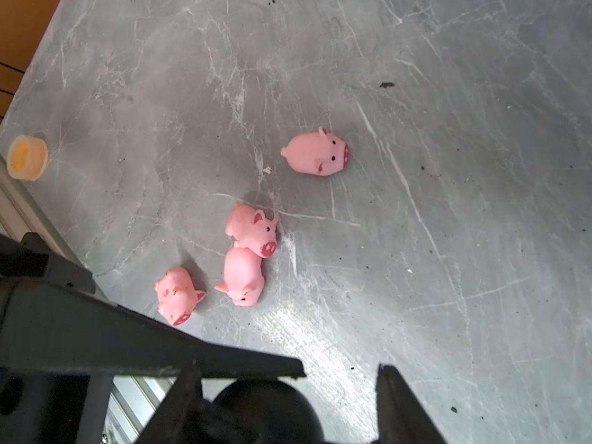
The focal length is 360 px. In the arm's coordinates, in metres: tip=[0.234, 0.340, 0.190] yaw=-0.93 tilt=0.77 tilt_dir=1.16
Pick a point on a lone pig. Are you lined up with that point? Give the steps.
Lone pig: pixel (316, 152)
Where the gripper would land, going straight down: (297, 375)
Gap right in the image ~ -0.047 m (measured in the arm's xy plane; from this camera angle, the point appears right of the landing spot)
Gap up in the image ~ 0.100 m
Image right, in the arm's axes = (cos(yaw), sin(yaw)) = (cos(-0.93), sin(-0.93)) = (0.598, -0.802)
Image up, in the arm's axes = (-sin(yaw), cos(yaw)) = (0.802, 0.598)
Move = gap right * image right + gap up * image up = -0.047 * (0.598, -0.802) + 0.100 * (0.802, 0.598) = (0.052, 0.097) m
Target = tip + move = (0.234, 0.340) + (0.052, 0.097) = (0.286, 0.437) m
Distance to move = sqrt(0.052**2 + 0.097**2) = 0.110 m
Lined up (within 0.02 m)? 0.110 >= 0.02, so no
